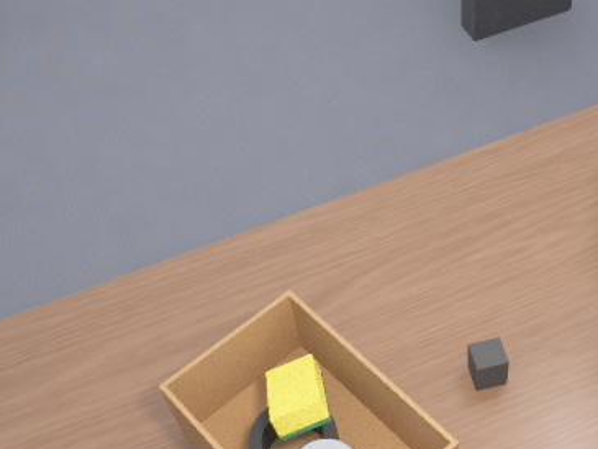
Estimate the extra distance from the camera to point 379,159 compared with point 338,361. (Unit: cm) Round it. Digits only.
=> 128
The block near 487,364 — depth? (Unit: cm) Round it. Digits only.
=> 108
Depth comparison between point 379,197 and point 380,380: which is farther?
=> point 379,197
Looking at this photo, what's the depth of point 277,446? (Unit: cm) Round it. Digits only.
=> 111
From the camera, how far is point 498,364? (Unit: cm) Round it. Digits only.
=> 108
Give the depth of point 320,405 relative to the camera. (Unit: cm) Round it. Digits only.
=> 101
